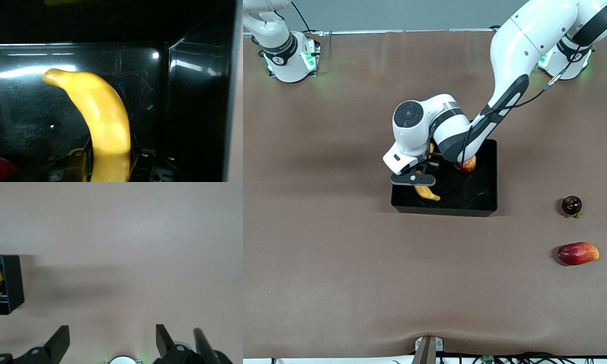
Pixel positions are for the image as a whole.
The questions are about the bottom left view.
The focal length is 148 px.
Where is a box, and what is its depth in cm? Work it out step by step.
Position in the image: (11, 284)
Edge pixels: (12, 255), (12, 311)
Size in pixels = 311 − 255 = 56 px
True size ≈ 22.8 cm
Distance = focal length × true size / size in pixels = 148 × 22.8 / 56 = 60.3 cm
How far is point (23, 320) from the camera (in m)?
0.70
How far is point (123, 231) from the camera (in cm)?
60.8
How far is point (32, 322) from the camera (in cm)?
70.6
